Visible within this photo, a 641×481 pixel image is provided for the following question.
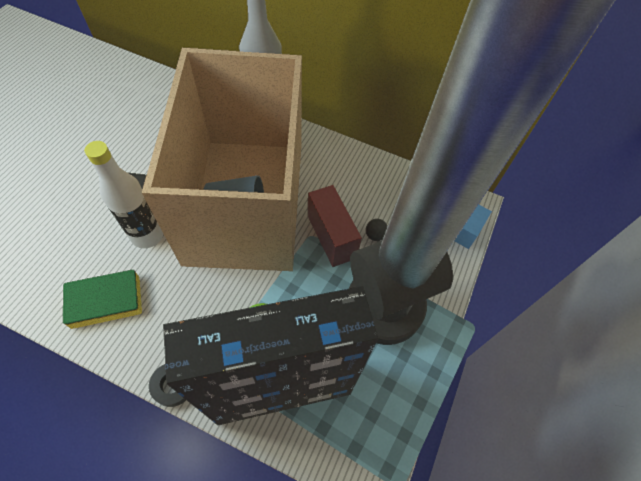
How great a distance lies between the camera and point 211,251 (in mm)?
741

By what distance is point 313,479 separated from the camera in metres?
0.630

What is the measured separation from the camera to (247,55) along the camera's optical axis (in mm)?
753

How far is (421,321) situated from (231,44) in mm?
898

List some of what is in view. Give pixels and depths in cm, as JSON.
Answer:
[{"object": "box", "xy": [270, 355], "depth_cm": 42.9}, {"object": "bottle", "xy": [124, 197], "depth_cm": 68.8}, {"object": "block", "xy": [473, 227], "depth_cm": 80.3}]

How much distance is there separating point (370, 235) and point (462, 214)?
38.1 centimetres

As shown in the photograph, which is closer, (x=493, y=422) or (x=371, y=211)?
(x=371, y=211)

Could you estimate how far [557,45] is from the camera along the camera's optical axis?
0.866ft

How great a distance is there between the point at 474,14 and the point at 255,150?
69.0 centimetres

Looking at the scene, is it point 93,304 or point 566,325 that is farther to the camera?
point 566,325

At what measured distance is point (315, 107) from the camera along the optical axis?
123.2 centimetres

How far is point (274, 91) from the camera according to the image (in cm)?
81.4

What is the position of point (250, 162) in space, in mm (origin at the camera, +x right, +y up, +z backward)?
(-144, 160, -916)

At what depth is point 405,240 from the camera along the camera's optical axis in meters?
0.501

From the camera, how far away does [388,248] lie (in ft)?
1.801

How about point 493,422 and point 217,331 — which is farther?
point 493,422

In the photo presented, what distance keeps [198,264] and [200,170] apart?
196mm

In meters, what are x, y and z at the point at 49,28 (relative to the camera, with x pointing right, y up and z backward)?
(-0.658, 0.514, -1.105)
